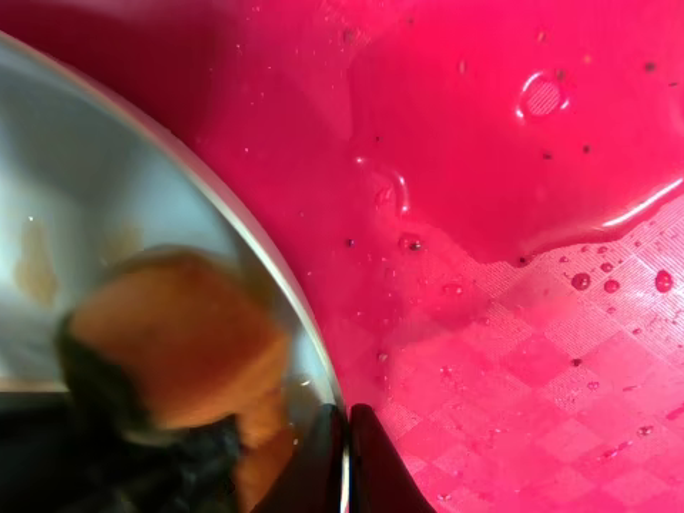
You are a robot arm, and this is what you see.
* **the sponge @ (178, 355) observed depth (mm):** 93
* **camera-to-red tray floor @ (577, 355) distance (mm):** 105
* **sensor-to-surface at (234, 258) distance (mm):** 101
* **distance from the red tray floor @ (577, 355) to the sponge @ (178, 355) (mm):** 87
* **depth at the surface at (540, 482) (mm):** 126
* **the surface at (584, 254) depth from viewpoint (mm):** 93
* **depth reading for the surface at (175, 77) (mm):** 87
